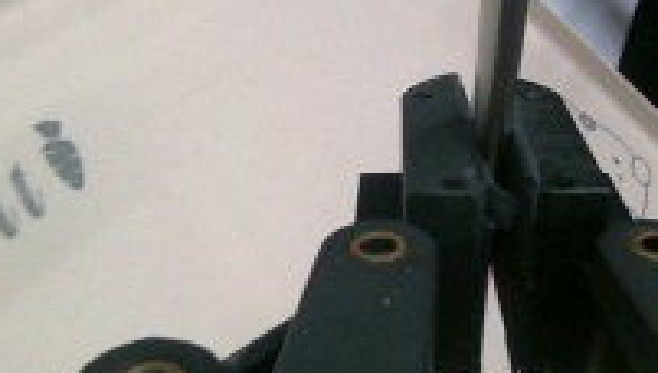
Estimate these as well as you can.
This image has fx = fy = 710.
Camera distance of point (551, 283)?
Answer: 8.2 cm
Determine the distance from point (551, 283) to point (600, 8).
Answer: 40.2 cm
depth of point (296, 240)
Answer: 21.0 cm
